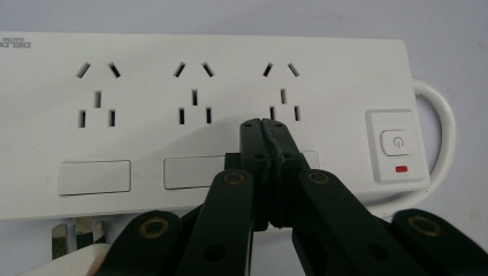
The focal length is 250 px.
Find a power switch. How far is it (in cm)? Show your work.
Position in the image: (398, 145)
Endpoints: (398, 130), (398, 155)
Size in the image = 155 - 130 = 25 px
Actual size ≈ 1.3 cm
Distance = focal length · actual size / size in the image = 250 · 1.3 / 25 = 13.0 cm
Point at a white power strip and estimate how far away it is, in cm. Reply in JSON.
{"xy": [126, 106], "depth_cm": 11.4}
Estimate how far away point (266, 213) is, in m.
0.081
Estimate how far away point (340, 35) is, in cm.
15.8
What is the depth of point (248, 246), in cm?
5.2
